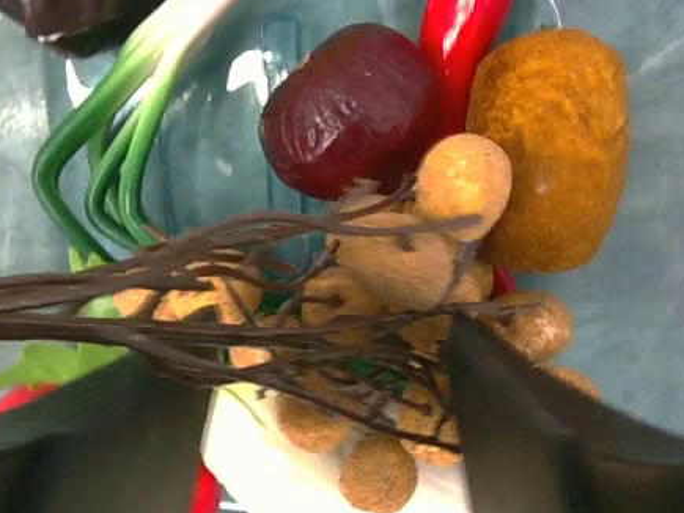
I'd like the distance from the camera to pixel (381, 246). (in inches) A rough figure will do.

6 inches

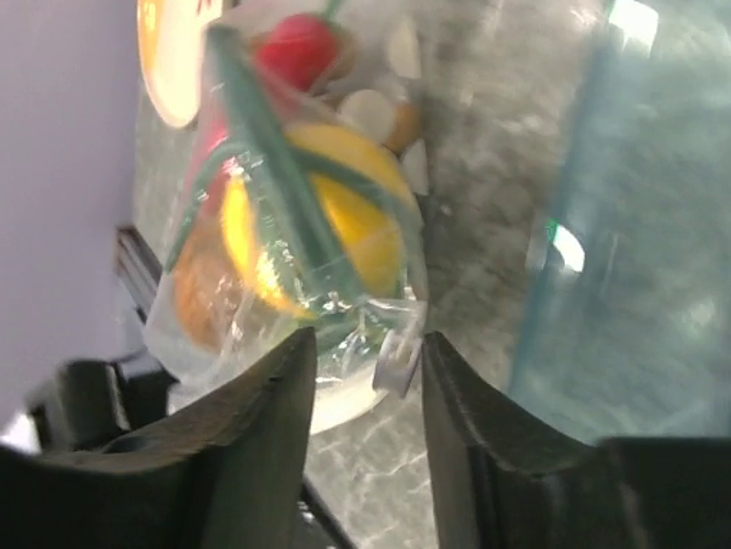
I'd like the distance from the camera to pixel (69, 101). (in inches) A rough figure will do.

26 inches

